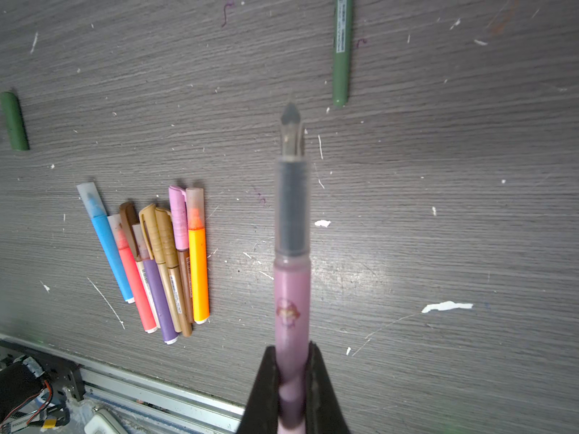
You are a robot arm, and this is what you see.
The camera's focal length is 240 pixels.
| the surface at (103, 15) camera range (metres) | 0.22 |
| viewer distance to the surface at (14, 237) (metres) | 0.35 |
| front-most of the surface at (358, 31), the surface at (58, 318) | surface at (358, 31) |
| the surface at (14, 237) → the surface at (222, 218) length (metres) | 0.35 |
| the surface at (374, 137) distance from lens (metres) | 0.17 |
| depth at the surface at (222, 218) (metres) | 0.23 |
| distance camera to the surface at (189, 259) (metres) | 0.25 |
